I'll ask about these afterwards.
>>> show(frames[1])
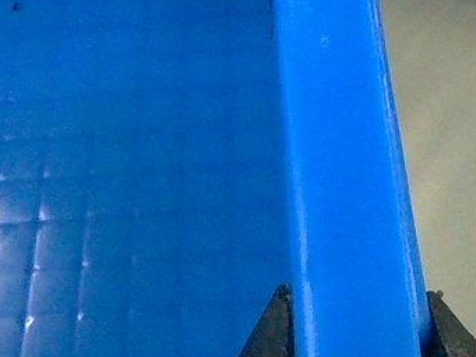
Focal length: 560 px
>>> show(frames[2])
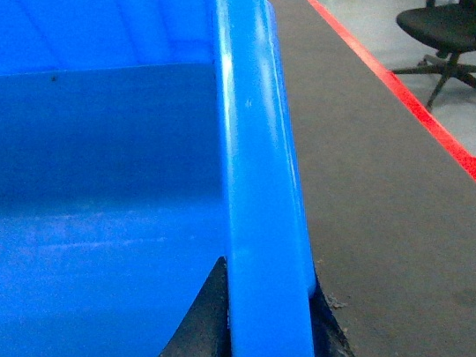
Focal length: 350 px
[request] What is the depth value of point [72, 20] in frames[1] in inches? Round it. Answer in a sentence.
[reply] Measured from the camera, point [72, 20] in frames[1] is 11 inches away.
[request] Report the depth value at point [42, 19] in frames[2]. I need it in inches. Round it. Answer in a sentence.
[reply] Judging by eye, point [42, 19] in frames[2] is 9 inches from the camera.
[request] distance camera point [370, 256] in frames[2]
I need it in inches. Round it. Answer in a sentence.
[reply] The distance from the camera to point [370, 256] in frames[2] is 16 inches.
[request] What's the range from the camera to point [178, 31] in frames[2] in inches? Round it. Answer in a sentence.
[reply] Point [178, 31] in frames[2] sits 10 inches from the camera.
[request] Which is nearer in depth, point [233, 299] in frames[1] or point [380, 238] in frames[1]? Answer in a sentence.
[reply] Between point [233, 299] in frames[1] and point [380, 238] in frames[1], the one more in the foreground is point [380, 238] in frames[1].
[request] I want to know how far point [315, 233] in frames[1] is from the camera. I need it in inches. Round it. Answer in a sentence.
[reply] Point [315, 233] in frames[1] has a depth from the camera of 3 inches.
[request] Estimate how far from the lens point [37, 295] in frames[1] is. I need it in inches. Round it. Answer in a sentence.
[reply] From where the picture was taken, point [37, 295] in frames[1] is about 9 inches away.
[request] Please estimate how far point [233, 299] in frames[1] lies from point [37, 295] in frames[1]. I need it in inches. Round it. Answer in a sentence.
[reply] The real-world distance between point [233, 299] in frames[1] and point [37, 295] in frames[1] is approximately 3 inches.
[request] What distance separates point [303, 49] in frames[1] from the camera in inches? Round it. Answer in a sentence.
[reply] From where the picture was taken, point [303, 49] in frames[1] is about 3 inches away.
